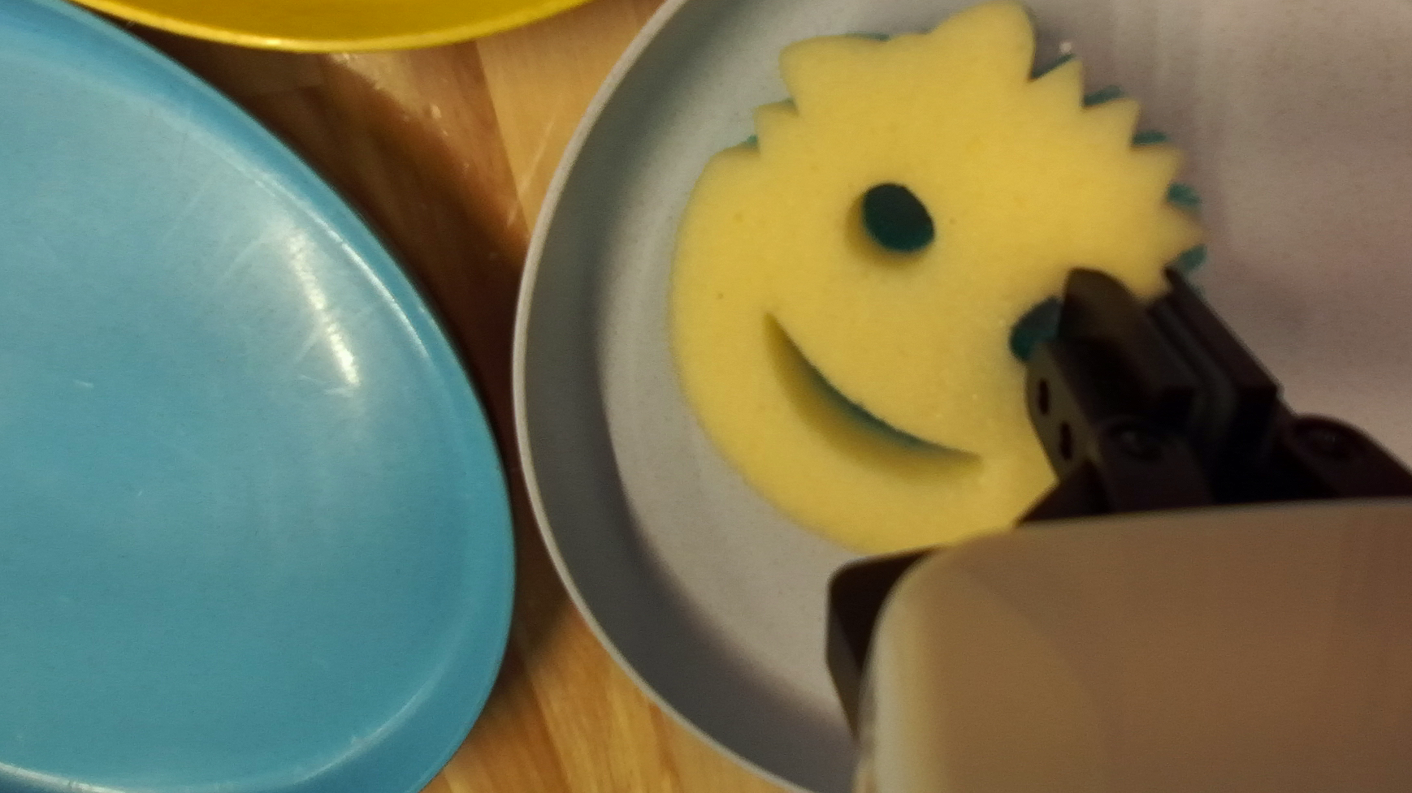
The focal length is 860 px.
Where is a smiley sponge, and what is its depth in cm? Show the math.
Pixel: (885, 234)
Edge pixels: (771, 501), (1030, 75)
Apparent span = sqrt((1030 - 771)^2 + (501 - 75)^2) = 499 px
Real span: about 9.2 cm
Depth = focal length * real span / apparent span = 860 * 9.2 / 499 = 15.9 cm
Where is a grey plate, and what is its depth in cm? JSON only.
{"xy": [1329, 45], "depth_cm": 18.1}
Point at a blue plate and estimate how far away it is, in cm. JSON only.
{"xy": [257, 550], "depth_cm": 22.9}
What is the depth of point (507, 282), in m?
0.204
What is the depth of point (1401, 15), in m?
0.179
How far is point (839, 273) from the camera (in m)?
0.157
